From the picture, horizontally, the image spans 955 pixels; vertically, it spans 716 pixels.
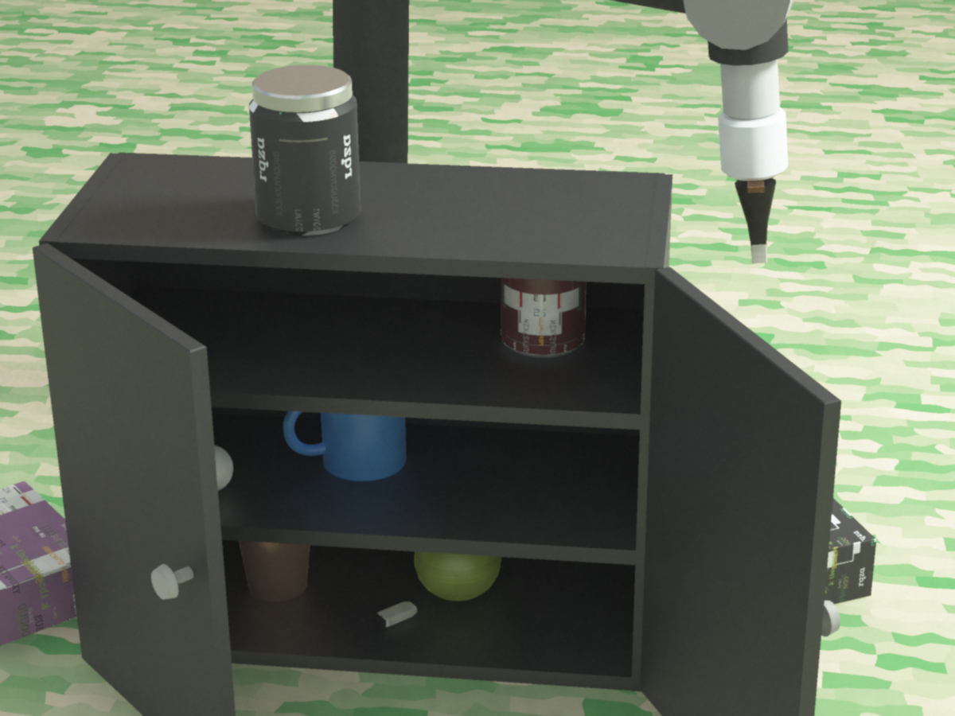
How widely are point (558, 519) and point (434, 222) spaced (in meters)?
0.288

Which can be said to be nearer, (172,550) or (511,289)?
(172,550)

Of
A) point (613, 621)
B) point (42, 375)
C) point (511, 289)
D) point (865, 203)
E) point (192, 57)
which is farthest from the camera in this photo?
point (192, 57)

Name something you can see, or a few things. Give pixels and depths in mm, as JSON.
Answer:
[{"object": "plug", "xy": [395, 614], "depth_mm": 1802}]

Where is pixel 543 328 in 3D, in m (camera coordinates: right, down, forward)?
(0.056, -0.026, 1.685)

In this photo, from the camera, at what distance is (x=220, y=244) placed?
159.7 centimetres

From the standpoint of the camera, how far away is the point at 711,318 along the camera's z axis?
1475mm

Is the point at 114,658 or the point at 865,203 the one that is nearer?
the point at 114,658

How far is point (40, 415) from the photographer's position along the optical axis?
220.0 cm

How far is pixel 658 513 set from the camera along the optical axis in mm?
1627

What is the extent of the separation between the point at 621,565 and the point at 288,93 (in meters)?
0.601

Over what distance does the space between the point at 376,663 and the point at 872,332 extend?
89.2cm

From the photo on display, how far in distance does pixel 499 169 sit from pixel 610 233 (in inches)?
6.71

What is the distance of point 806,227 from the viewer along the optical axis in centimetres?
266.1

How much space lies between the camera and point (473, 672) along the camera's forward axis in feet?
5.735

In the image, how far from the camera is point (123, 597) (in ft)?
5.446

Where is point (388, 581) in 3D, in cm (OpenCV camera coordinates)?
(-8.5, 21.3, 186.9)

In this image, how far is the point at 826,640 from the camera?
1801mm
